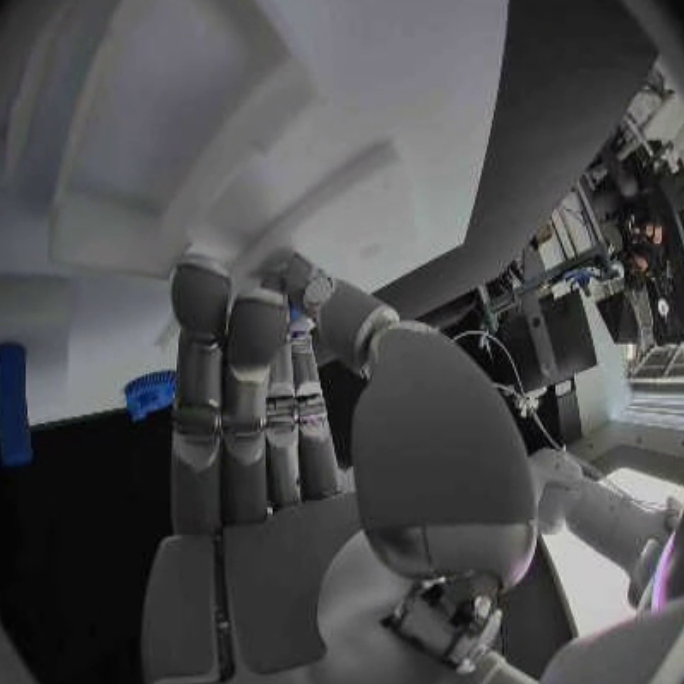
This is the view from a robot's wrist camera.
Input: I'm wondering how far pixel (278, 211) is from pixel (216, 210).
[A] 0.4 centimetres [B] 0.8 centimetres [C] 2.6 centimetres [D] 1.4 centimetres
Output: C
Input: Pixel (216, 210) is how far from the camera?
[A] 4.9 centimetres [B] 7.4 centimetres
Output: B
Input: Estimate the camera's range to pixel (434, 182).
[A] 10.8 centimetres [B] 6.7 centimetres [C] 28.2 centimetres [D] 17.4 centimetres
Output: A
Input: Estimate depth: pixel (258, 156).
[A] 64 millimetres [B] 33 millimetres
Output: A
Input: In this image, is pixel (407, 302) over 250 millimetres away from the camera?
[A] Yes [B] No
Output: A
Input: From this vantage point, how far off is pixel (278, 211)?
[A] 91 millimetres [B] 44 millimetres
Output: A
